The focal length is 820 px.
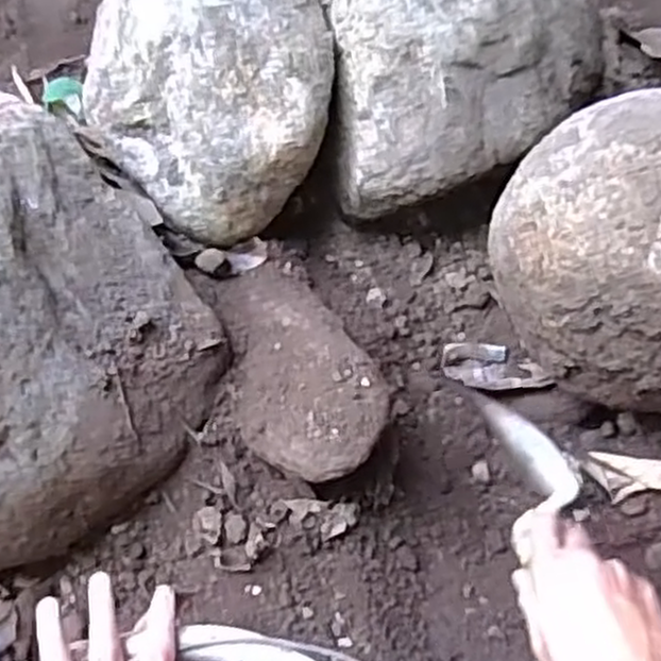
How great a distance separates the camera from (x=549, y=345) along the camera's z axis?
0.584 metres

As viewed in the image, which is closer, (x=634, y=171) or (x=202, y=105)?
(x=634, y=171)

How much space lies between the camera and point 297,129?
1.956 feet

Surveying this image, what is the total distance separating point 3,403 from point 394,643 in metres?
0.334

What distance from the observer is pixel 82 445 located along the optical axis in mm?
554

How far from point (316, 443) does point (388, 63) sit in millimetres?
277

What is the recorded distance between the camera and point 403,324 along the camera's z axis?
695mm

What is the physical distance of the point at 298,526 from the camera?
62.7 centimetres

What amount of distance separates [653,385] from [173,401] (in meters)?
0.326

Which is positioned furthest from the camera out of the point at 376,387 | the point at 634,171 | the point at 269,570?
the point at 269,570

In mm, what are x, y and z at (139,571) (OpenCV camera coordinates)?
(-149, 185, 644)

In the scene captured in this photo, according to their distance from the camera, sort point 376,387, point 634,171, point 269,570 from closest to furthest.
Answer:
1. point 634,171
2. point 376,387
3. point 269,570

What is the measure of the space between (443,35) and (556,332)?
0.735 ft

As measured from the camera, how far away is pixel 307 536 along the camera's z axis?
63.0 centimetres

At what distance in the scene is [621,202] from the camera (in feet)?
1.638

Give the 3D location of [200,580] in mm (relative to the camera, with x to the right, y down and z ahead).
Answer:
(-99, 188, 632)

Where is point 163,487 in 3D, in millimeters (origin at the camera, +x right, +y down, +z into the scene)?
(-126, 117, 620)

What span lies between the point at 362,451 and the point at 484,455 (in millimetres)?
151

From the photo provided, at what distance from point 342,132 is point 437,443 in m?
0.262

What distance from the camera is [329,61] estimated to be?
0.607 metres

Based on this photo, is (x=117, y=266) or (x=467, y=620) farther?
(x=467, y=620)

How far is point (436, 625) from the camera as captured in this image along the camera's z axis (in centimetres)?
64.8

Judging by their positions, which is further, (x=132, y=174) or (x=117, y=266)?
(x=132, y=174)
